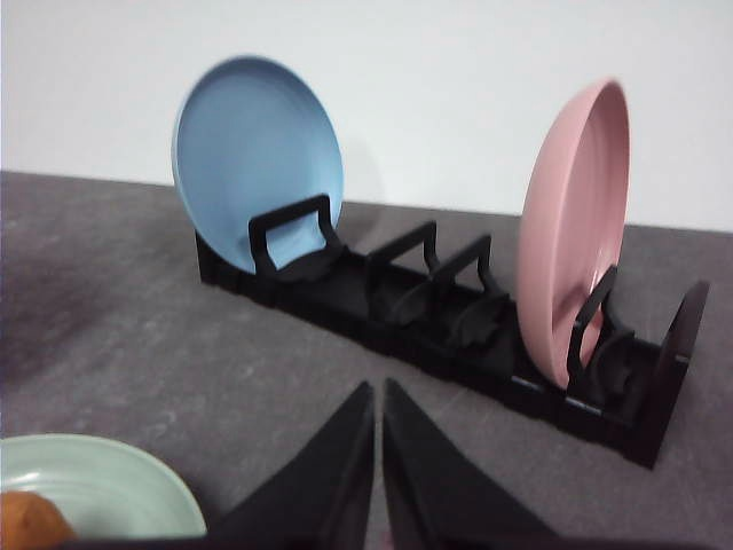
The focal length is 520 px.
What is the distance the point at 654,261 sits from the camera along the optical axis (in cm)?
58.8

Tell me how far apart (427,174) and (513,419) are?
44.5 centimetres

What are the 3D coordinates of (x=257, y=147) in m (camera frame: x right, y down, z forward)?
(-0.115, -0.122, 0.500)

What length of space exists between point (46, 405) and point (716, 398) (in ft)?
1.505

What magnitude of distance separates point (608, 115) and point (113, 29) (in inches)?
26.08

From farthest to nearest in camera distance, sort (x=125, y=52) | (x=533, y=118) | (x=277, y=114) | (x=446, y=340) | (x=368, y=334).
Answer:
1. (x=125, y=52)
2. (x=533, y=118)
3. (x=277, y=114)
4. (x=368, y=334)
5. (x=446, y=340)

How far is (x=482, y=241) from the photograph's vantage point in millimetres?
429

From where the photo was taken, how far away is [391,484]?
10.3 cm

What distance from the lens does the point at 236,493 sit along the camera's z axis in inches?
11.06

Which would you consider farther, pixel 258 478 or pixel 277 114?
pixel 277 114

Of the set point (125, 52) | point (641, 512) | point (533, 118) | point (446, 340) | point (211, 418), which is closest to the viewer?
point (641, 512)

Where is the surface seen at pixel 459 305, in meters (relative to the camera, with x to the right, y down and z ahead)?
(0.075, 0.029, 0.464)

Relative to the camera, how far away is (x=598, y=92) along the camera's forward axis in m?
0.289

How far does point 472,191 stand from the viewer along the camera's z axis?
28.38 inches

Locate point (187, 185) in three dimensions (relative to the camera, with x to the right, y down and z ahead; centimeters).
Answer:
(-15.4, -7.2, 42.4)

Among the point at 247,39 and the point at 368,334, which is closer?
the point at 368,334

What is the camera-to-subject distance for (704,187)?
0.667 meters

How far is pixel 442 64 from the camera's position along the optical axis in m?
0.657

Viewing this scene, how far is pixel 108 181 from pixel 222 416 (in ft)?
1.955

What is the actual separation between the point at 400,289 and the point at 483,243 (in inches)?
4.01

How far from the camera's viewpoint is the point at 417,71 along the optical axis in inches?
26.18

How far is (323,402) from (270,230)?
0.211 meters

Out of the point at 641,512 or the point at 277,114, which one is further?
the point at 277,114
